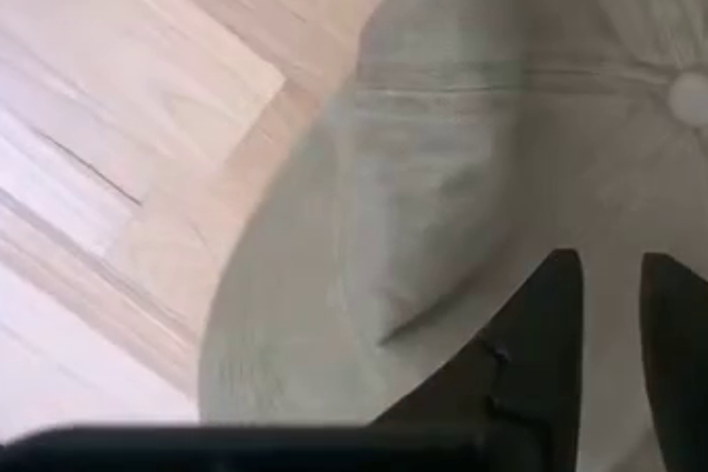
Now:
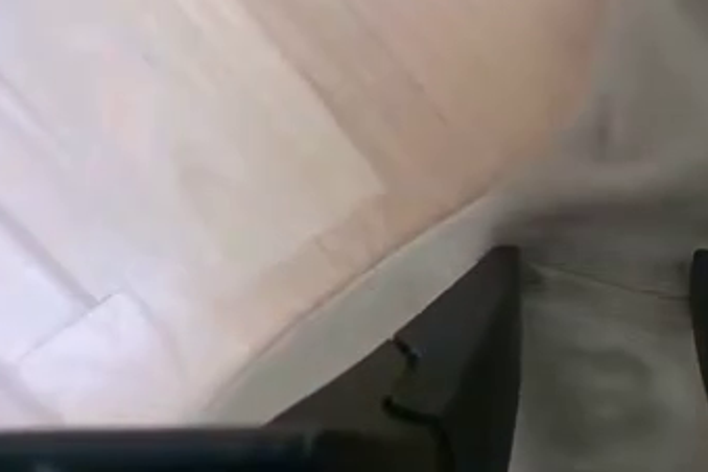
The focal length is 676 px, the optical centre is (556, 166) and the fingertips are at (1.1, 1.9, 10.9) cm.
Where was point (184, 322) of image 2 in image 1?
[194, 204]
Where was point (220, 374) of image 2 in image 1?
[226, 236]
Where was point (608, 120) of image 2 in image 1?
out of view
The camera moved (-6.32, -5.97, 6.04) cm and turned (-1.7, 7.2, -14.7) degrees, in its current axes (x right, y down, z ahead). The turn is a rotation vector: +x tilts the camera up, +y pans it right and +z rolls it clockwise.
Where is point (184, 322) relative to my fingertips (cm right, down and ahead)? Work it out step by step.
In image 1: (194, 204)
Lens distortion: small
With the camera's turn undone = (194, 204) rotated by (1.7, -7.2, 14.7) degrees = (82, 74)
Parallax in y = 74 - 322 = -248 px
Pixels from centre = 74 - 166 = -92 px
Depth = (focal length * move down - pixels from centre * move ahead) / parallax = (676 * (-5.97) - (-92) * 6.04) / (-248) = (-4035.72 - (-555.68)) / (-248) = -3480.04 / (-248) = 14.0 cm
Right of the camera = (x - centre x) * depth / focal length = (184 - 556) * 14.0 / 676 = -7.7 cm
Down from the camera = (y - centre y) * depth / focal length = (322 - 166) * 14.0 / 676 = 3.2 cm
From the fingertips = (right, down, depth) - fingertips = (-7.7, 3.2, 14.0) - (1.1, 1.9, 10.9) = (-8.8, 1.3, 3.1) cm
Between the fingers? no
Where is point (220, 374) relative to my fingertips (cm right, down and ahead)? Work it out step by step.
In image 1: (226, 236)
Lens distortion: small
With the camera's turn undone = (226, 236) rotated by (1.7, -7.2, 14.7) degrees = (109, 117)
Parallax in y = 117 - 374 = -257 px
Pixels from centre = 117 - 166 = -49 px
Depth = (focal length * move down - pixels from centre * move ahead) / parallax = (676 * (-5.97) - (-49) * 6.04) / (-257) = (-4035.72 - (-295.96)) / (-257) = -3739.76 / (-257) = 14.6 cm
Right of the camera = (x - centre x) * depth / focal length = (220 - 556) * 14.6 / 676 = -7.3 cm
Down from the camera = (y - centre y) * depth / focal length = (374 - 166) * 14.6 / 676 = 4.5 cm
From the fingertips = (right, down, depth) - fingertips = (-7.3, 4.5, 14.6) - (1.1, 1.9, 10.9) = (-8.4, 2.6, 3.7) cm
Between the fingers? no
